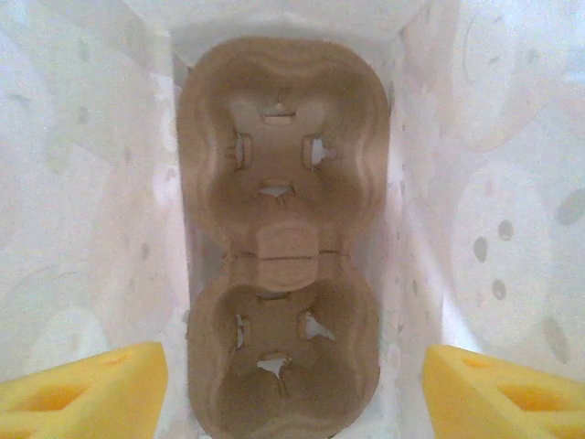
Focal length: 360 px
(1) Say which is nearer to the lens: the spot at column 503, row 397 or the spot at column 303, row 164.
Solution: The spot at column 503, row 397
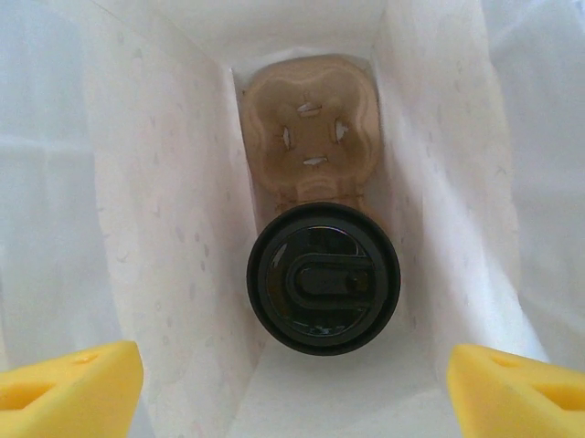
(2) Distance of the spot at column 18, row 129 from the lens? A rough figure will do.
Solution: 90 mm
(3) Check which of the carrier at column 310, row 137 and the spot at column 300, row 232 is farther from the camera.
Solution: The carrier at column 310, row 137
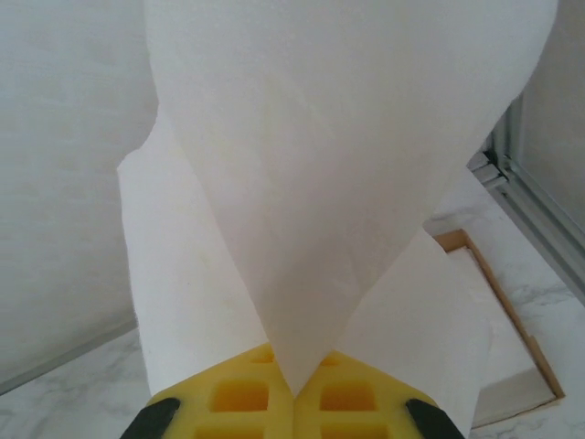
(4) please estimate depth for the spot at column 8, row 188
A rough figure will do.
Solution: 420 mm
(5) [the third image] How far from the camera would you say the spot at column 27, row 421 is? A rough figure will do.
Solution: 700 mm
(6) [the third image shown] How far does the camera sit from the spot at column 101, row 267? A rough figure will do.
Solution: 576 mm
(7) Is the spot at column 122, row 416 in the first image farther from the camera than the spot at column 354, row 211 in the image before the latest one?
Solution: No
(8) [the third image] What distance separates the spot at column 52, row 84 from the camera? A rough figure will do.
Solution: 344 mm
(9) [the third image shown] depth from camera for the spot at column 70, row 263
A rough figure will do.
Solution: 551 mm
